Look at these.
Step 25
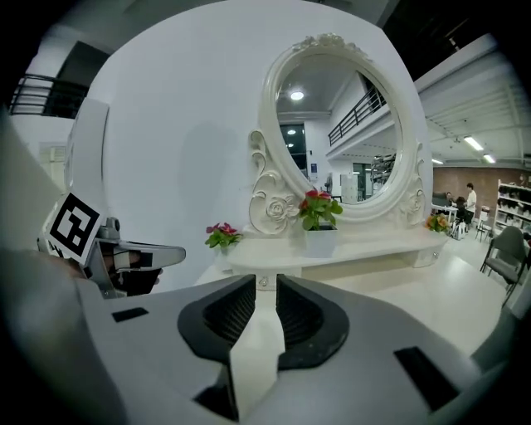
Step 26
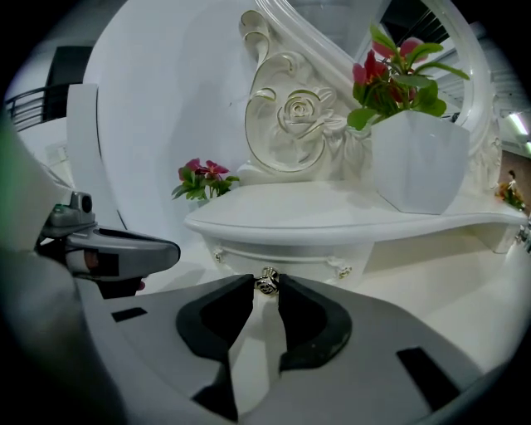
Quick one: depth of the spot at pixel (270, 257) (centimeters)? 10.9 cm from the camera.
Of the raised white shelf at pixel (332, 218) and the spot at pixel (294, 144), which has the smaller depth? The nearer one is the raised white shelf at pixel (332, 218).
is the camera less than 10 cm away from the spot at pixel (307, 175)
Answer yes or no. No.
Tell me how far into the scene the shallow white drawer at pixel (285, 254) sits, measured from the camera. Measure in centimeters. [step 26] Roughly 10.4 cm from the viewpoint.
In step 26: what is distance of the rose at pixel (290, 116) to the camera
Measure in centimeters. It's 13.0 cm away.
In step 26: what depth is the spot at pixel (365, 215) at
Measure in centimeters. 7.1 cm or so.
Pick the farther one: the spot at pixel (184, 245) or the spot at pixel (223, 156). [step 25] The spot at pixel (184, 245) is further.
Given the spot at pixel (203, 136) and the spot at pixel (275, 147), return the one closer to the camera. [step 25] That would be the spot at pixel (275, 147).
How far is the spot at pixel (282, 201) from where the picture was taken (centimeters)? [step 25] About 33.4 cm.
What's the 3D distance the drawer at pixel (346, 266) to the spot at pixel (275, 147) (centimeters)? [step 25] Around 38.6 cm, point to point.
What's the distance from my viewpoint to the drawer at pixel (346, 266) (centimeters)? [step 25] 31.0 cm, roughly.
